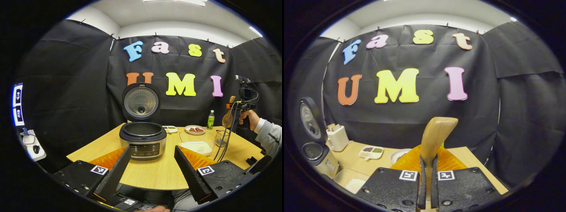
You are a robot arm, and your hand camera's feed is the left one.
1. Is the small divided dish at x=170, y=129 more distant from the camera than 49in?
Nope
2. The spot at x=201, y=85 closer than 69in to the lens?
Yep
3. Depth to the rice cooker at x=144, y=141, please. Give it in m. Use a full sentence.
Along the camera's viewing axis, the rice cooker at x=144, y=141 is 0.319m out.
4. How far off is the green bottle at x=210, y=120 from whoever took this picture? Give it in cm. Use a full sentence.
The depth of the green bottle at x=210, y=120 is 66.2cm.
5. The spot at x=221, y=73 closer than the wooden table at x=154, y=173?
Nope
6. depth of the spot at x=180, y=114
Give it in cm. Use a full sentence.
The camera sees the spot at x=180, y=114 at a depth of 92.4cm.
